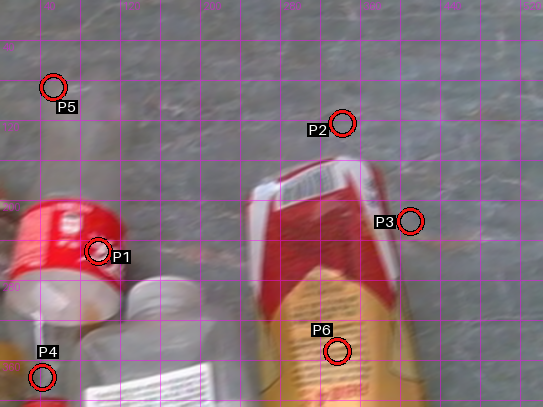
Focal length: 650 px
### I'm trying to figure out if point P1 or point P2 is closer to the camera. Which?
point P1

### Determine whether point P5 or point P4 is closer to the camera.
point P4

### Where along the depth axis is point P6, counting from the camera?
0.250 metres

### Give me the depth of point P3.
0.353 metres

